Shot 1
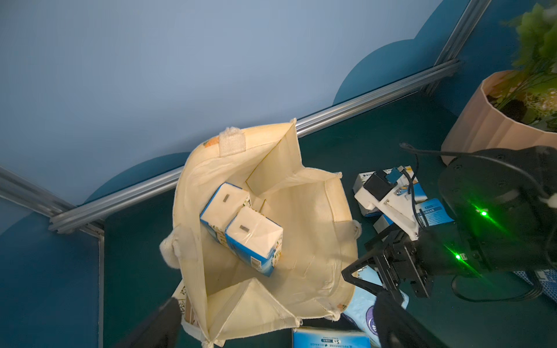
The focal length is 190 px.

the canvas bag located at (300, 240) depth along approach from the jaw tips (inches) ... 10
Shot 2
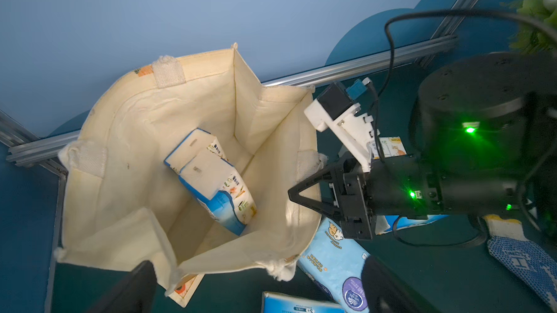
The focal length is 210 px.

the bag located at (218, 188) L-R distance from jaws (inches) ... left: 2
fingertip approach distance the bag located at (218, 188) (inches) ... 7
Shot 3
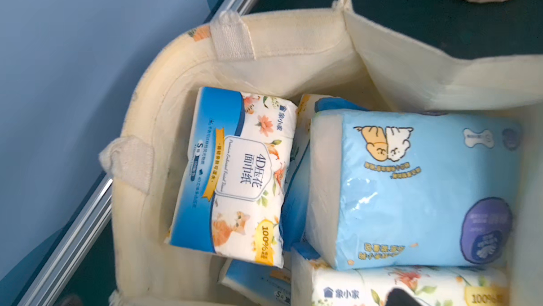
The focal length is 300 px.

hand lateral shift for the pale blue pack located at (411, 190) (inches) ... right: 5
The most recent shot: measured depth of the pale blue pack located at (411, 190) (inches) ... 8
